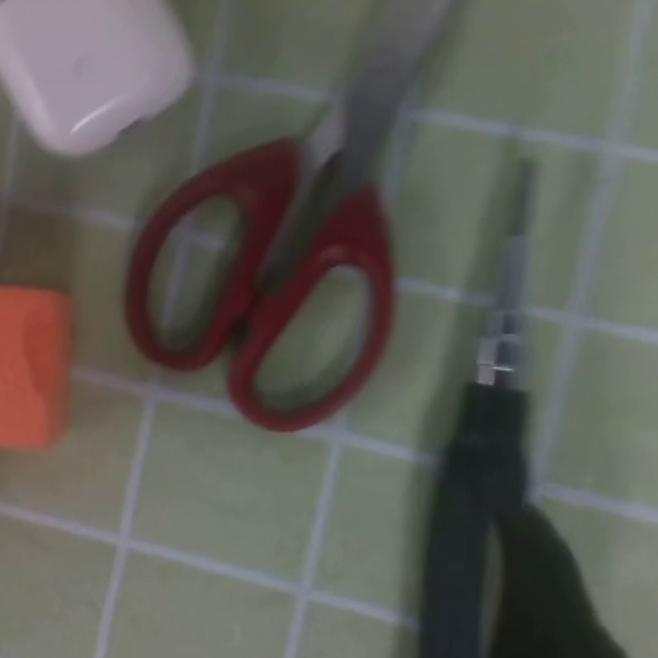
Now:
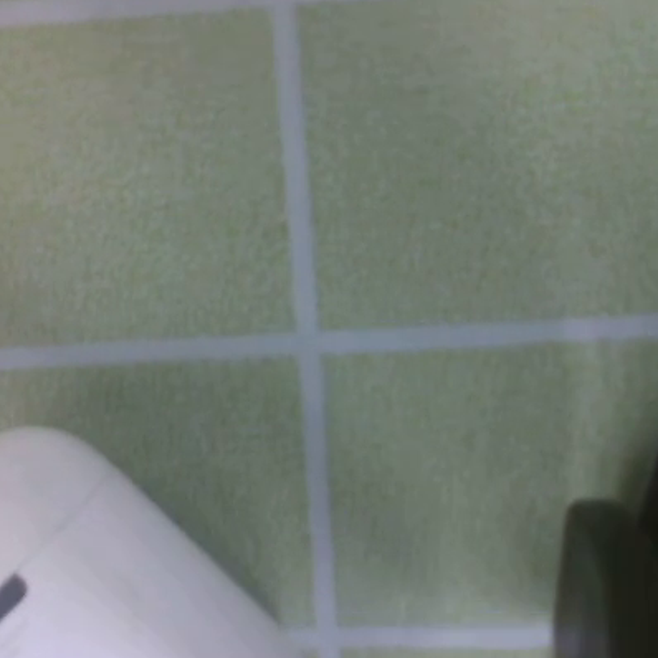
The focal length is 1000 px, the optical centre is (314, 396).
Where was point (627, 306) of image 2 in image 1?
out of view
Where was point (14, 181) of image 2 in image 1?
out of view
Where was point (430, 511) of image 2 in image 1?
[316, 38]
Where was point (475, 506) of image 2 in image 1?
[339, 40]
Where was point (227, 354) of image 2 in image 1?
out of view
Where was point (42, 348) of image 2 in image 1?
out of view
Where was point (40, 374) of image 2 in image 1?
out of view
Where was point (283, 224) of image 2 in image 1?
out of view
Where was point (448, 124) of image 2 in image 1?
out of view
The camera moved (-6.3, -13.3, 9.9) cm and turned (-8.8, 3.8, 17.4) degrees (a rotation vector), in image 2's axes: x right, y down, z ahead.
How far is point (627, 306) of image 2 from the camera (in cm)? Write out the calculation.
Same point in image 1: out of view, so can't triangulate
Depth ≈ 12.3 cm
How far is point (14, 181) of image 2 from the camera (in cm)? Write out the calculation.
Same point in image 1: out of view, so can't triangulate
Depth ≈ 12.5 cm
